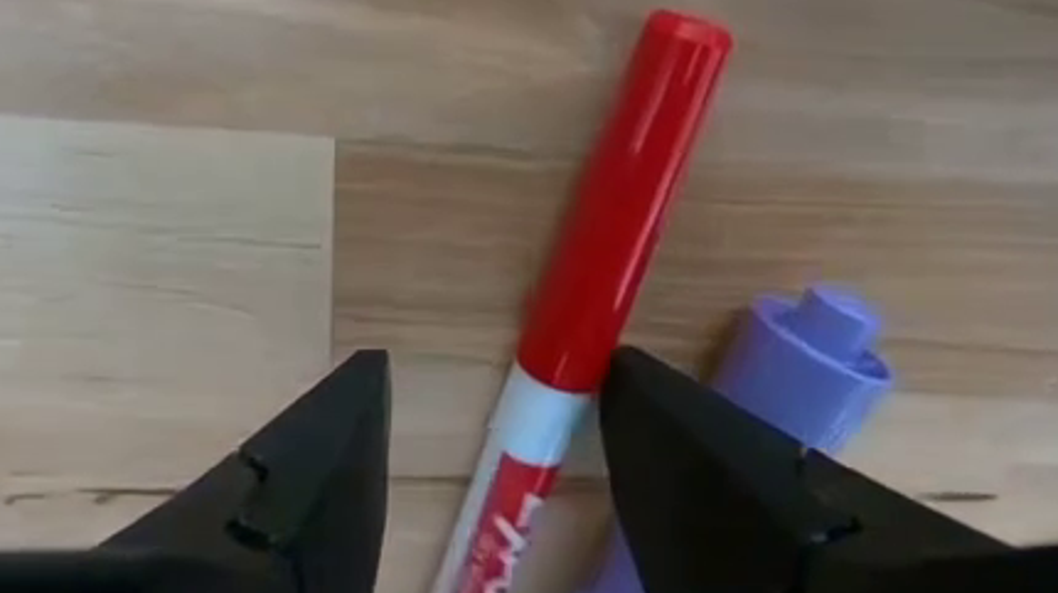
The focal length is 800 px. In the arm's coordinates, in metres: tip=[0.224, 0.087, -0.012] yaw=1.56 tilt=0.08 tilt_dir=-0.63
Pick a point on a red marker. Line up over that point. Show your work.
Red marker: at (586, 294)
Where the gripper would land: (506, 377)
Gap right in the picture ~ 0.009 m
Gap up in the picture ~ 0.014 m
Picture right, in the arm's axes = (cos(yaw), sin(yaw)) = (cos(1.56), sin(1.56)) = (0.011, 1.000)
Picture up, in the arm's axes = (-sin(yaw), cos(yaw)) = (-1.000, 0.011)
Move = gap right * picture right + gap up * picture up = 0.009 * (0.011, 1.000) + 0.014 * (-1.000, 0.011) = (-0.014, 0.009) m
New position = tip + move = (0.224, 0.087) + (-0.014, 0.009) = (0.210, 0.096) m
Length of the move = sqrt((-0.014)**2 + 0.009**2) = 0.017 m
Already lined up (within 0.02 m)? 0.017 < 0.02, so yes
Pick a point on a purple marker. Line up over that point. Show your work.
Purple marker: at (803, 372)
Where the gripper would land: (506, 377)
Gap right in the picture ~ 0.036 m
Gap up in the picture ~ 0.005 m
Picture right, in the arm's axes = (cos(yaw), sin(yaw)) = (cos(1.56), sin(1.56)) = (0.011, 1.000)
Picture up, in the arm's axes = (-sin(yaw), cos(yaw)) = (-1.000, 0.011)
Move = gap right * picture right + gap up * picture up = 0.036 * (0.011, 1.000) + 0.005 * (-1.000, 0.011) = (-0.005, 0.036) m
New position = tip + move = (0.224, 0.087) + (-0.005, 0.036) = (0.219, 0.123) m
Length of the move = sqrt((-0.005)**2 + 0.036**2) = 0.036 m
Already lined up (within 0.02 m)? 0.036 >= 0.02, so no
